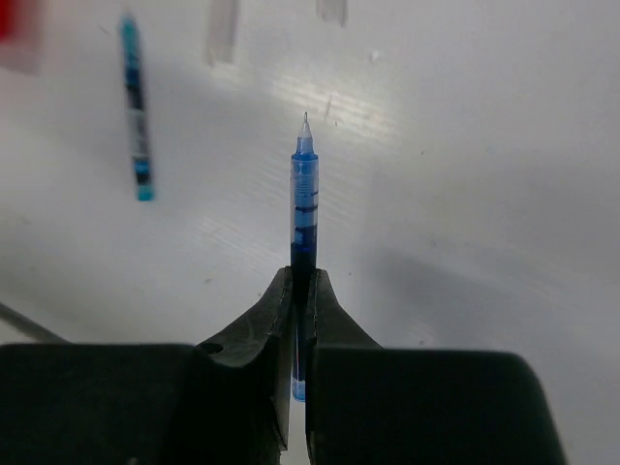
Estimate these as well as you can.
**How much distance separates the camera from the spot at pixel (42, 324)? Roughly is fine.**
31 centimetres

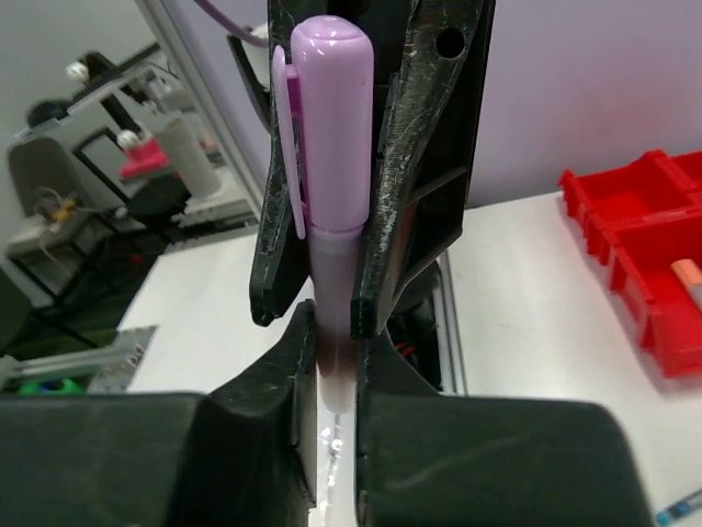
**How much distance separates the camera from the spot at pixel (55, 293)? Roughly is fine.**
245 centimetres

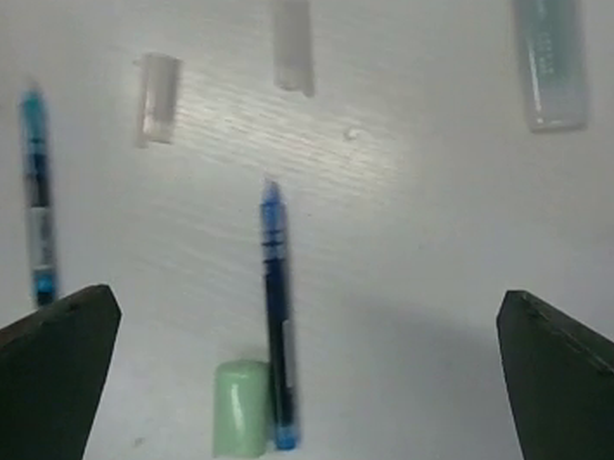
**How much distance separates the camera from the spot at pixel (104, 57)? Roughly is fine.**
32 centimetres

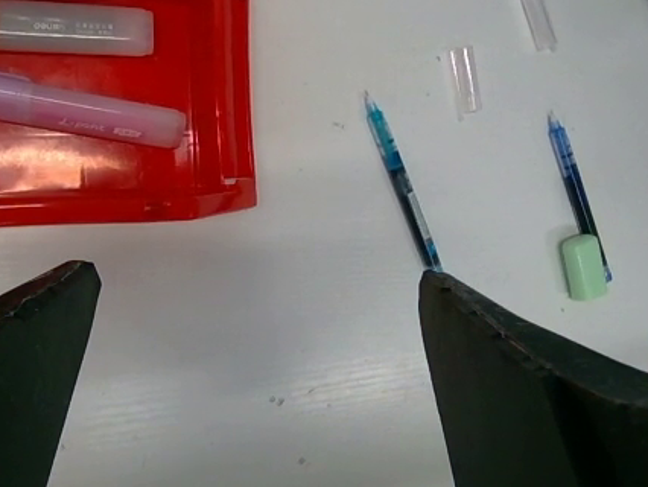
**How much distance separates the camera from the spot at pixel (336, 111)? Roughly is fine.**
34 centimetres

